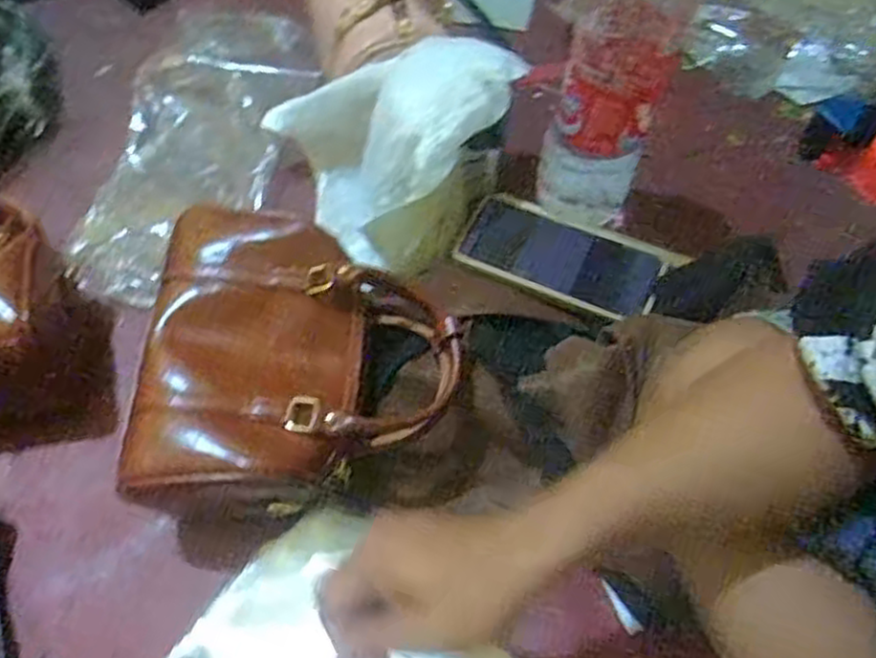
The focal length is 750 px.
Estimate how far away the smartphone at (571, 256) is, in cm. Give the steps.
Edges: (464, 232), (655, 297)
Real size parallel to the image plane ≈ 16.7 cm
Size in pixels = √((655 - 464)² + (297 - 232)²) = 202 px
Depth = focal length · real size / size in pixels = 750 · 16.7 / 202 = 62.0 cm
